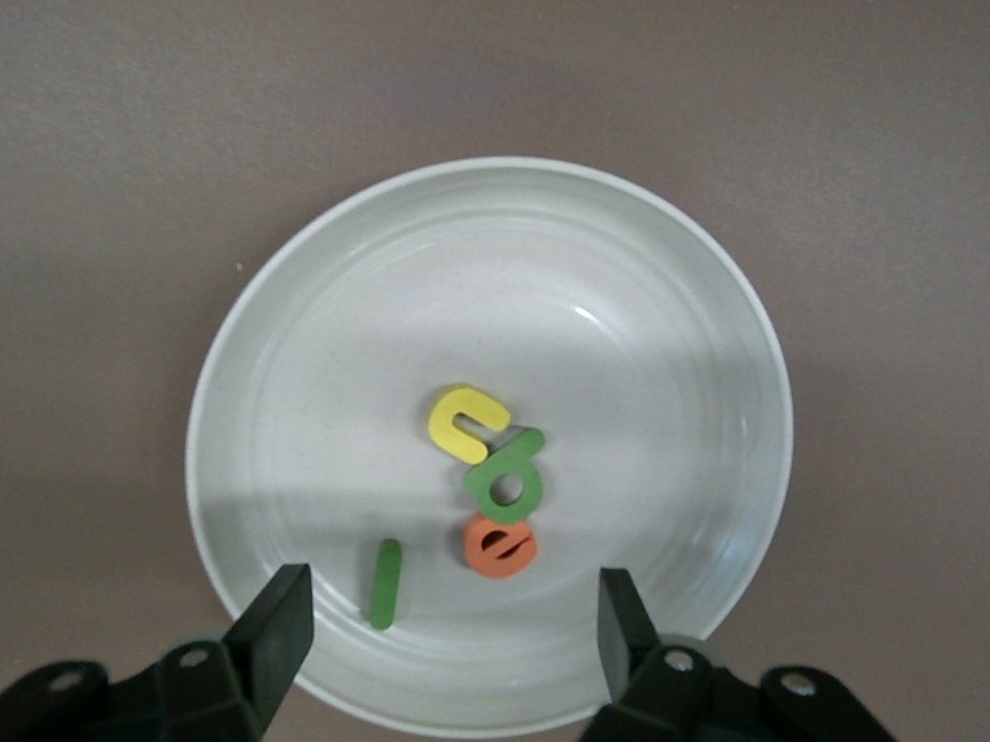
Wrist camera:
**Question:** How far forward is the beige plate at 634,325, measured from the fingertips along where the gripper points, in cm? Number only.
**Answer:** 5.5

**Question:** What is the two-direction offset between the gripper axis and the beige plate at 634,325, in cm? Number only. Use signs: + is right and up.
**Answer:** (+5.9, +7.1)

